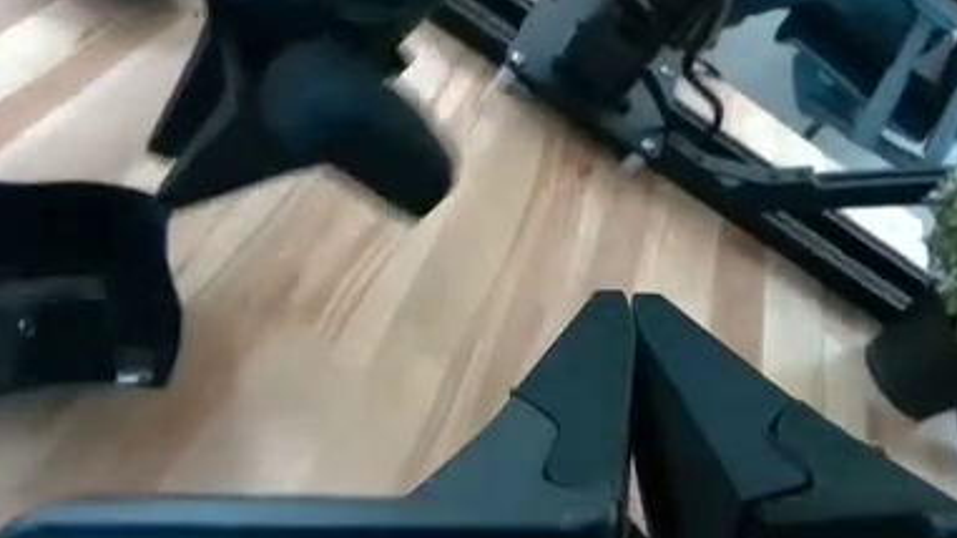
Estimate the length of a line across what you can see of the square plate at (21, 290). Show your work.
Real span ≈ 7.5 cm
Opposite edges: (20, 391), (34, 185)
Apparent span = √((34 - 20)² + (391 - 185)²) = 206 px
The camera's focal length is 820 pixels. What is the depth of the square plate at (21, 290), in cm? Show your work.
Distance from the camera = focal length × real span / apparent span = 820 × 7.5 / 206 = 29.9 cm
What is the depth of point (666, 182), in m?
0.593
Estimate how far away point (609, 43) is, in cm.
54.7
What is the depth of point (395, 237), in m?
0.424
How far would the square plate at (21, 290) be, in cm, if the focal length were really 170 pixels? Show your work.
Distance from the camera = focal length × real span / apparent span = 170 × 7.5 / 206 = 6.2 cm
